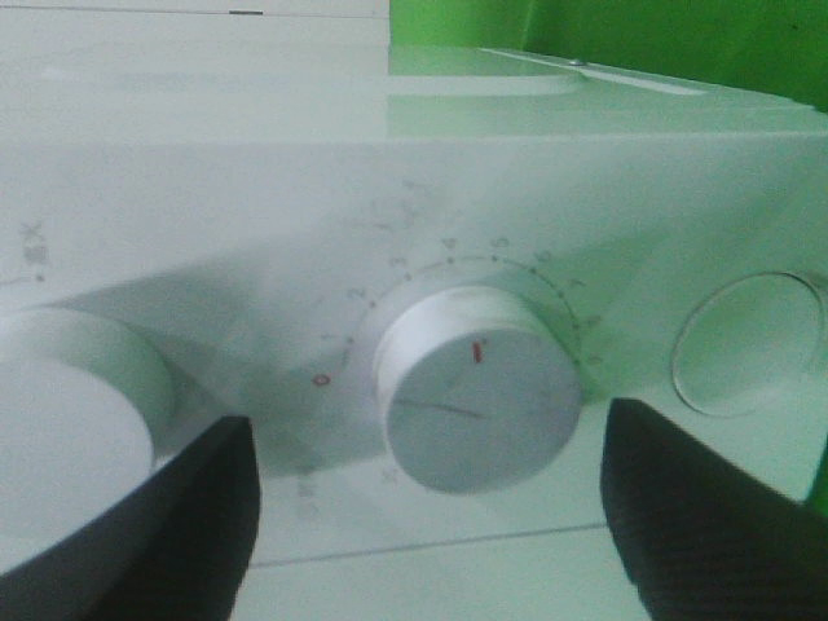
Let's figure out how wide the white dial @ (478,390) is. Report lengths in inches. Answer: Best guess: 1.4 in.
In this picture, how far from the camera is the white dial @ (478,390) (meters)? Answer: 0.110 m.
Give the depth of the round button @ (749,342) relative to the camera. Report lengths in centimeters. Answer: Close to 13.0 cm.
